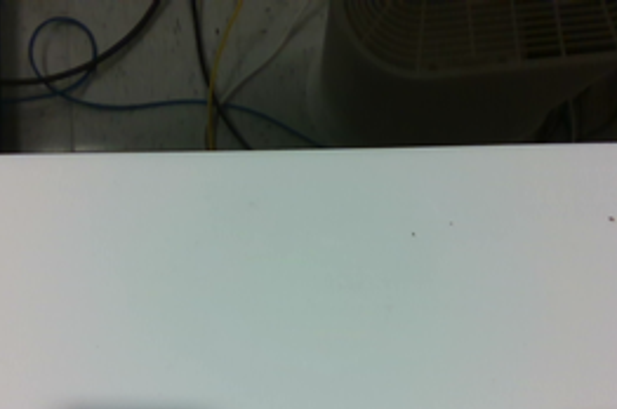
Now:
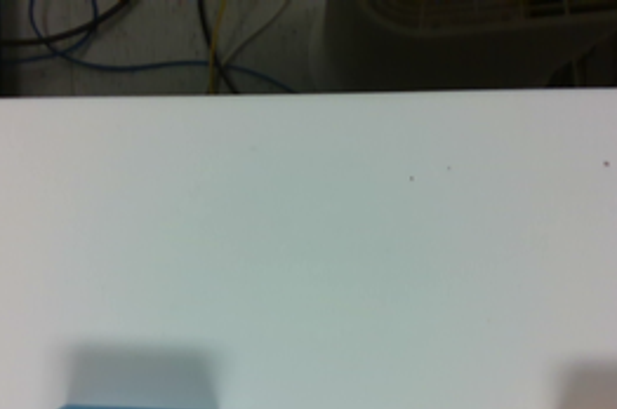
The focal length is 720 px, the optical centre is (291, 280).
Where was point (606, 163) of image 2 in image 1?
[611, 220]
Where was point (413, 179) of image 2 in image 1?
[414, 236]
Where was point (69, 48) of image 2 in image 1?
[68, 87]
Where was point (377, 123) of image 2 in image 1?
[378, 180]
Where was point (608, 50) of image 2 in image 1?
[604, 88]
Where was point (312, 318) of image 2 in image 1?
[312, 378]
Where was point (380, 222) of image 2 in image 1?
[381, 279]
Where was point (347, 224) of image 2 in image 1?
[347, 282]
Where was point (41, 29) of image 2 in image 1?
[40, 69]
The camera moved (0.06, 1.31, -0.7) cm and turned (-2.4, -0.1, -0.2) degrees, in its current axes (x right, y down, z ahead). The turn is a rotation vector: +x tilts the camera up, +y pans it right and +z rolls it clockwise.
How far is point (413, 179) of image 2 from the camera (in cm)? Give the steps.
In image 1: (414, 236)
Lens distortion: small
With the camera's turn undone = (414, 236) rotated by (2.4, 0.1, 0.2) degrees = (416, 206)
Disparity in y = 206 − 179 = 27 px
Pixels from centre = 206 − 280 = -74 px
Depth = (focal length × move down − pixels from centre × move ahead) / disparity = (720 × 1.31 − (-74) × (-0.7)) / 27 = (943.2 − 51.8) / 27 = 891.4 / 27 = 33.0 cm
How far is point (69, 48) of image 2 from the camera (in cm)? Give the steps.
In image 1: (68, 87)
Lens distortion: small
With the camera's turn undone = (68, 87) rotated by (2.4, 0.1, 0.2) degrees = (67, 54)
Disparity in y = 54 − 48 = 6 px, too small to triangulate
Estimated depth ≈ 129.6 cm
